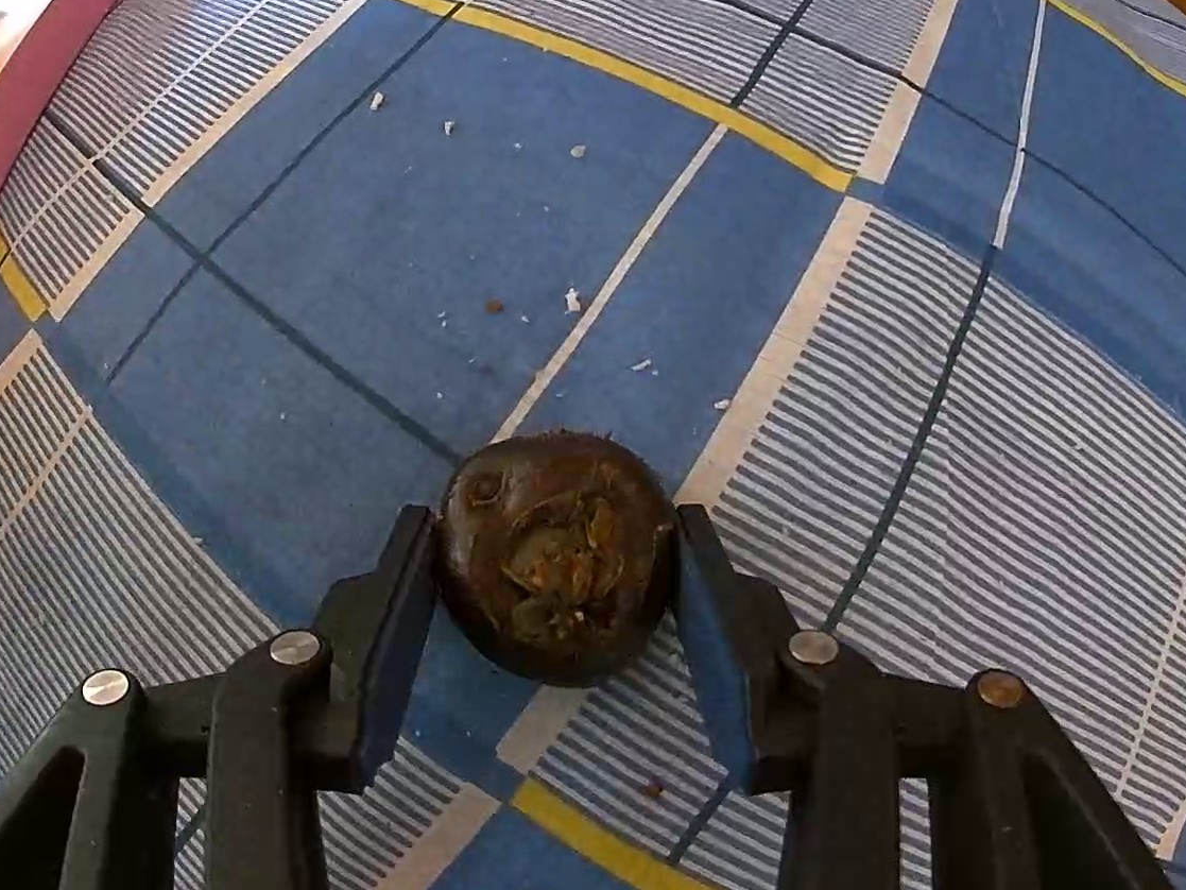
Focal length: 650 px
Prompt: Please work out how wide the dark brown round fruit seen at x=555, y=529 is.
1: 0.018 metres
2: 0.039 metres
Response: 2

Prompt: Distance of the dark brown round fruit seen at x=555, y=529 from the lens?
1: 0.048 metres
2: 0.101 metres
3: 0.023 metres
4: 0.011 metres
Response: 2

